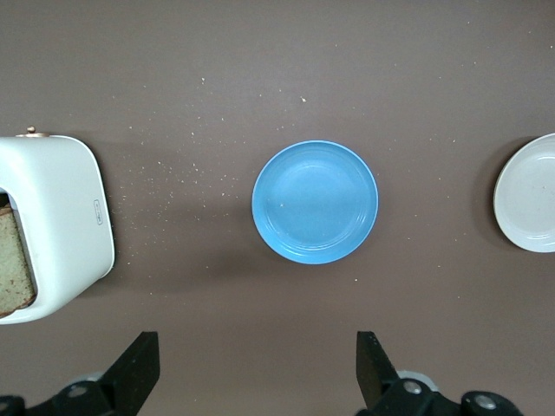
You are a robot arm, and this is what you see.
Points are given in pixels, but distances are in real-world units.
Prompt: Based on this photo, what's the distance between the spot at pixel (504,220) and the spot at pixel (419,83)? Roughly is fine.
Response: 11 inches.

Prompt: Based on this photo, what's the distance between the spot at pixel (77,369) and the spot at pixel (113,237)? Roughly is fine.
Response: 10 inches.

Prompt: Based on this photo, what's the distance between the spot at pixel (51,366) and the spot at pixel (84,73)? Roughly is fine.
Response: 20 inches.

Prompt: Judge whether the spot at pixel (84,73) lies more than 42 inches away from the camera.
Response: No.

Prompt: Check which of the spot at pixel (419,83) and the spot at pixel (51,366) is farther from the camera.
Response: The spot at pixel (51,366).

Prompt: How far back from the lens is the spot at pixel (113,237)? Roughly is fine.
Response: 22 inches.

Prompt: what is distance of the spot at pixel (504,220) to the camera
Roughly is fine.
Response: 22 inches.

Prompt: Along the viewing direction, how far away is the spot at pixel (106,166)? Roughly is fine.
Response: 21 inches.

